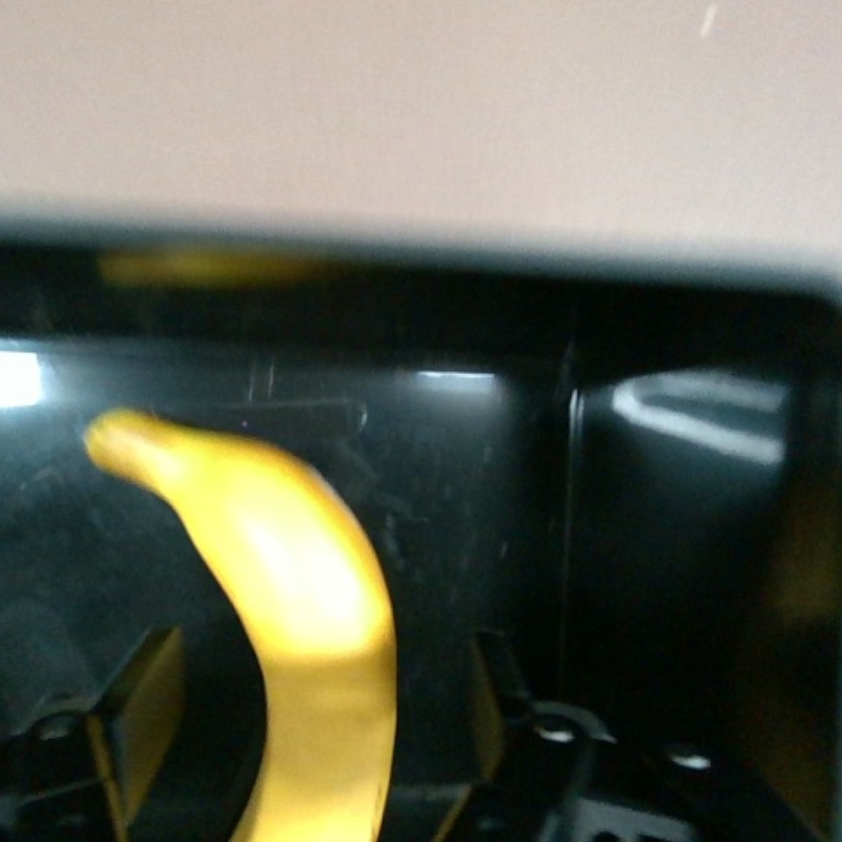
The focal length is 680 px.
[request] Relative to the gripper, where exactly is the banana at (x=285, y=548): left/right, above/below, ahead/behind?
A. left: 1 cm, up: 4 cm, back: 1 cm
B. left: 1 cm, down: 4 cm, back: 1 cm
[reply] A
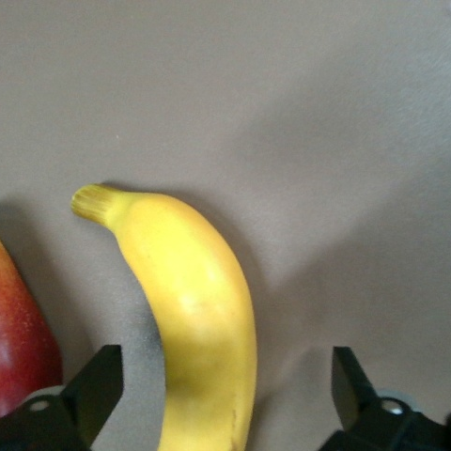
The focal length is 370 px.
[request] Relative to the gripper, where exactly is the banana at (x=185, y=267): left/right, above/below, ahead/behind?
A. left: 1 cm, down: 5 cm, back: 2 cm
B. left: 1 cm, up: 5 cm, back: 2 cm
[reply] B
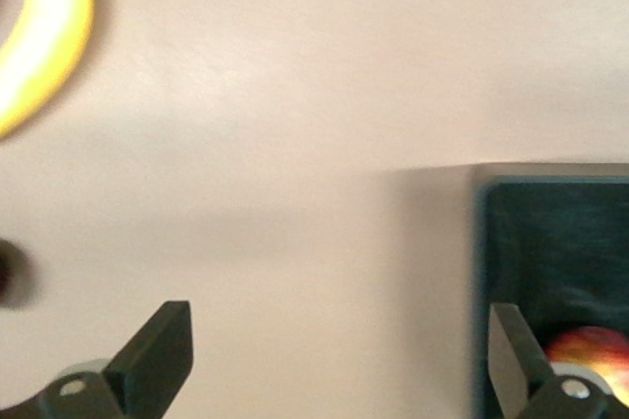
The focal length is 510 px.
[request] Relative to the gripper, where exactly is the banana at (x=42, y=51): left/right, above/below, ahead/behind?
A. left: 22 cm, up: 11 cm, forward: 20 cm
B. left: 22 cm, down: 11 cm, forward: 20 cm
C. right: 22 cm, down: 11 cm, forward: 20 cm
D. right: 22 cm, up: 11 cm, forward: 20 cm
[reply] A
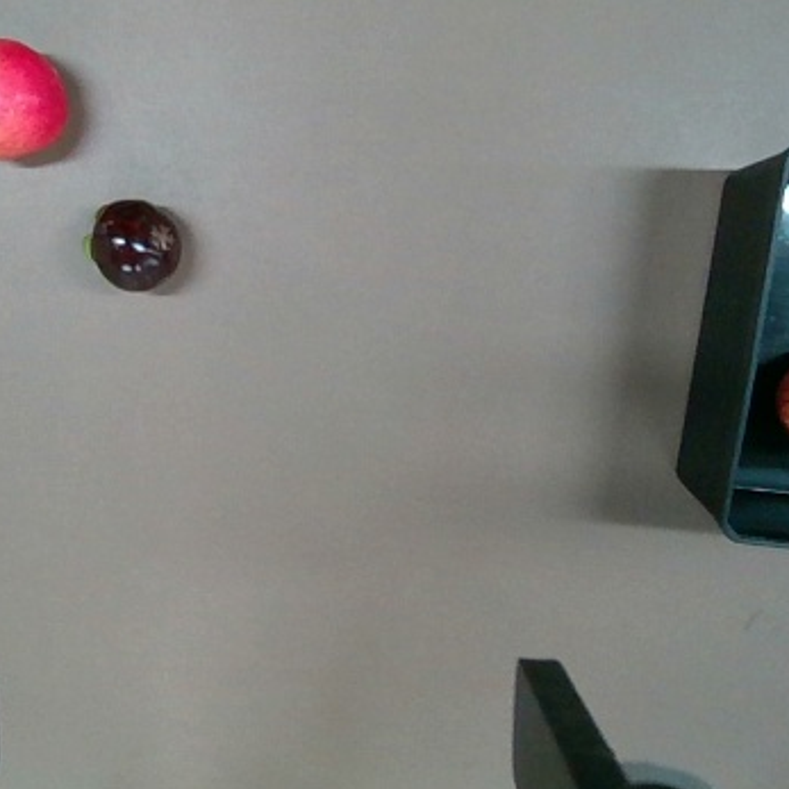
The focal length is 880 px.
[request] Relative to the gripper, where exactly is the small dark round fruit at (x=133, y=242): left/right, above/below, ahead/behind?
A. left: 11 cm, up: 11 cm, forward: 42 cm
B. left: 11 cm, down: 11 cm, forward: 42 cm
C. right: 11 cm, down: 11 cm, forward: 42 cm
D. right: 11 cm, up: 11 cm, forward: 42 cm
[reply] A
